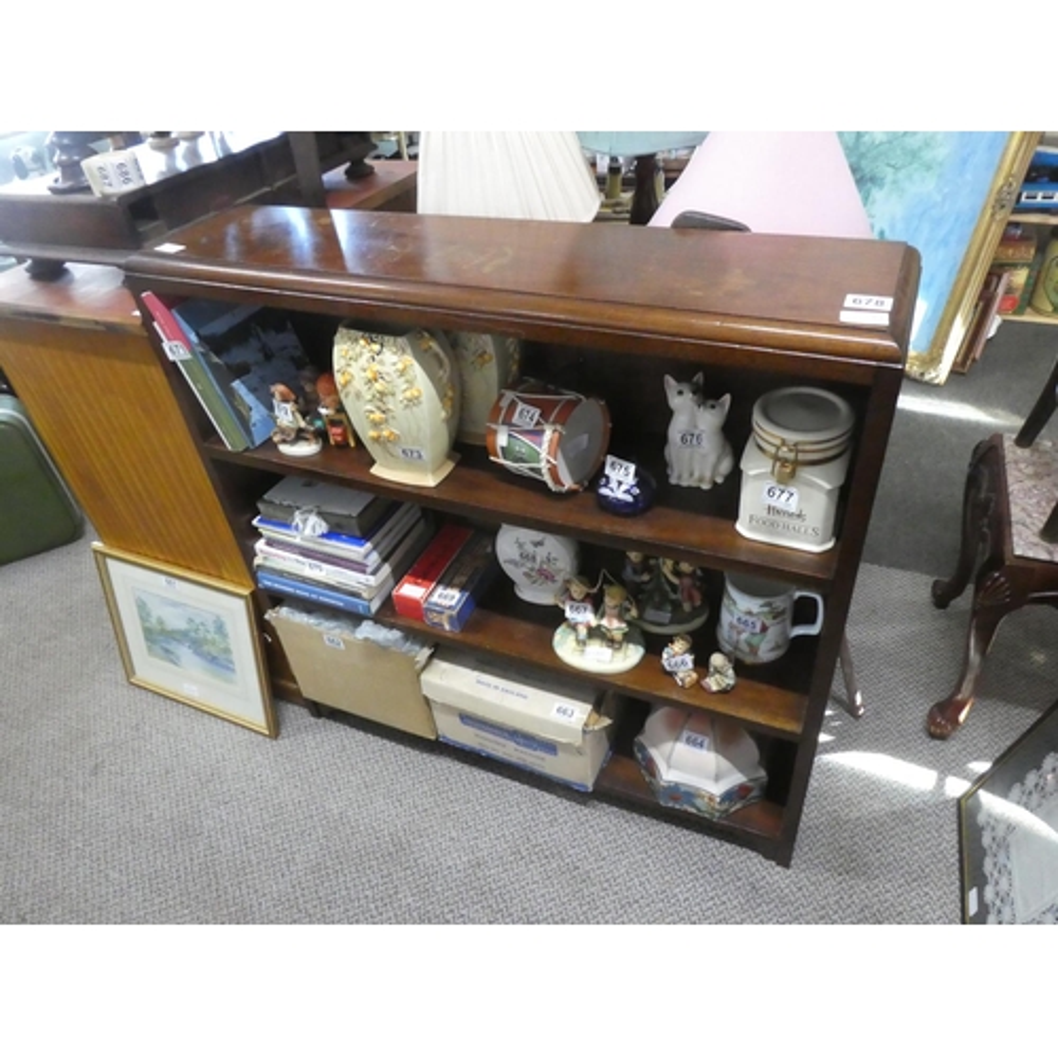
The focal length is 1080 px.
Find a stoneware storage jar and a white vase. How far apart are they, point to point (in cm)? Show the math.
Stoneware storage jar: pixel (794, 468), depth ~ 143.8 cm
White vase: pixel (400, 398), depth ~ 158.0 cm
Offset in the image plane ~ 55.1 cm
Depth offset = 158.0 - 143.8 = 14.2 cm
Total distance = sqrt(offset in the image plane**2 + depth offset**2) = sqrt(55.1**2 + 14.2**2) = 56.9 cm
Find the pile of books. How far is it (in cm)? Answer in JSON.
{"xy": [335, 544], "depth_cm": 185.7}
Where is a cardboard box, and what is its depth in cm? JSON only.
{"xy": [521, 718], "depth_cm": 190.5}
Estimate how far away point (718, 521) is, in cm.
158.2
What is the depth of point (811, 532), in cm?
149.7
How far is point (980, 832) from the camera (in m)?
1.926
